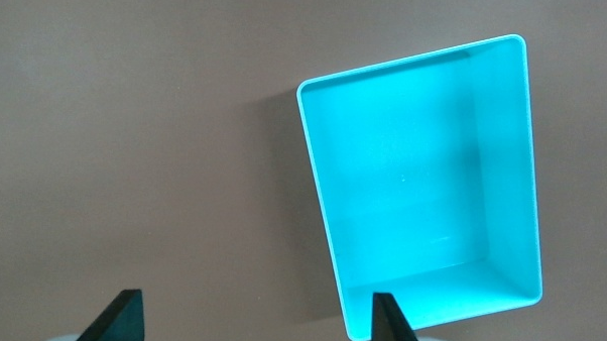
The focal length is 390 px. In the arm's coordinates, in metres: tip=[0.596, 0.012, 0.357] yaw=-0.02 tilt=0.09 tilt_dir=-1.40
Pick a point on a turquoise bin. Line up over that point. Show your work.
Turquoise bin: pixel (419, 141)
Going straight down, the gripper lands at: (271, 149)
Gap right in the image ≈ 0.198 m
Gap up in the image ≈ 0.008 m
Image right, in the arm's axes = (cos(yaw), sin(yaw)) = (cos(-0.02), sin(-0.02)) = (1.000, -0.020)
Image up, in the arm's axes = (-sin(yaw), cos(yaw)) = (0.020, 1.000)
Move = gap right × image right + gap up × image up = 0.198 × (1.000, -0.020) + 0.008 × (0.020, 1.000) = (0.198, 0.004) m
Target = tip + move = (0.596, 0.012) + (0.198, 0.004) = (0.794, 0.016) m
Length of the move = √(0.198² + 0.004²) = 0.198 m
Lined up before moving (within 0.02 m)? 0.198 ≥ 0.02, so no
